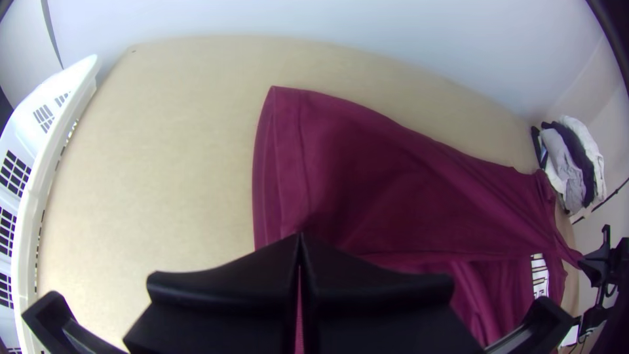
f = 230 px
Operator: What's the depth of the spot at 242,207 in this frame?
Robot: 16.5 centimetres or so.
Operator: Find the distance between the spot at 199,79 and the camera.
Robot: Somewhere near 22.2 centimetres.
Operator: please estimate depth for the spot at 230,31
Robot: Maybe 36.3 centimetres.
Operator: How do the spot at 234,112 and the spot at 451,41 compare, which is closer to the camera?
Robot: The spot at 234,112 is closest.
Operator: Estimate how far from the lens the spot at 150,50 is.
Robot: Depth: 24.2 centimetres.
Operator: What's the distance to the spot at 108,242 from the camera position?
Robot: The spot at 108,242 sits about 12.8 centimetres away.
